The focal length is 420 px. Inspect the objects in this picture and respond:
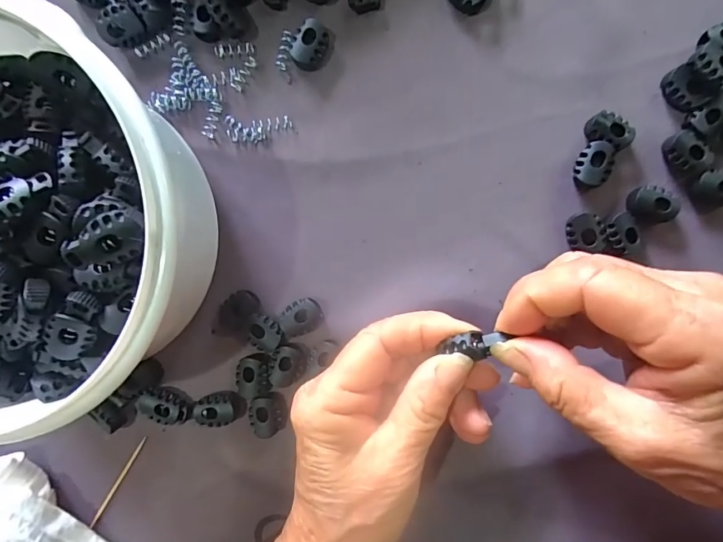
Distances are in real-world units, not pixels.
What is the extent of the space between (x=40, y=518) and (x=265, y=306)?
0.531ft

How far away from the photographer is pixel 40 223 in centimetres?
15.9

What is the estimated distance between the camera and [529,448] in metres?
0.216

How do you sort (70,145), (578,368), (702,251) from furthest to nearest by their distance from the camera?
(702,251) > (70,145) > (578,368)

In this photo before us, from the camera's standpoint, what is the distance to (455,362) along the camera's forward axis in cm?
17.0

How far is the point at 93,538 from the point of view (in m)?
0.235

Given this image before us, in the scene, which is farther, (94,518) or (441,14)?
(94,518)

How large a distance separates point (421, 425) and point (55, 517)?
21.0 centimetres

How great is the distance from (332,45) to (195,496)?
0.255 meters

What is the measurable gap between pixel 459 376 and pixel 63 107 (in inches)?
7.74

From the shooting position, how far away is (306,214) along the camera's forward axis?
0.222 metres

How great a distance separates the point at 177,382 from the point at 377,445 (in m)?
0.126

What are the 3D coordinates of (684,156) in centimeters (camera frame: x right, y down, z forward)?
(15.7, -5.5, 19.5)

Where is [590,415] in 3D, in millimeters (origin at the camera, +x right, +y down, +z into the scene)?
(80, 50, 139)

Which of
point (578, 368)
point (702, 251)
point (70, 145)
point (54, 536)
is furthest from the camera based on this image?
point (54, 536)

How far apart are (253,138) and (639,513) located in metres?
0.290

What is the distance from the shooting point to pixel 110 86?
149 mm

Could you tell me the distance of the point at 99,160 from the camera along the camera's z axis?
0.541 ft

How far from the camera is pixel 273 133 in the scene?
0.729 ft

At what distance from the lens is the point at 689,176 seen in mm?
198

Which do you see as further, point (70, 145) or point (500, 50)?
point (500, 50)

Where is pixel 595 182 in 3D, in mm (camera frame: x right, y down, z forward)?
(116, -44, 201)

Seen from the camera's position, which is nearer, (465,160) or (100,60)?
(100,60)
